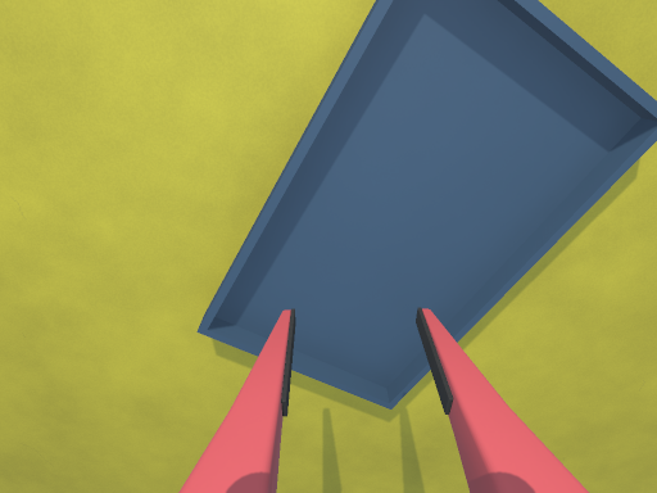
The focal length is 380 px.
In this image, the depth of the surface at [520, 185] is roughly 6in.
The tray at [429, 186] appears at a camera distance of 6in.
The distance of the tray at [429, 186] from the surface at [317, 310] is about 3in.
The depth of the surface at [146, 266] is 7in.
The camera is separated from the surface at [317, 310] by 7in.
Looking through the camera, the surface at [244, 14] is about 5in away.
